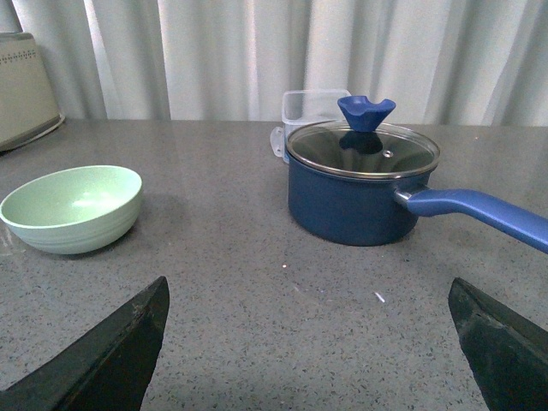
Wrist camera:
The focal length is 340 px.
sideways alignment to the pot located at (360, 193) (inches; positive means right) ... 3.0
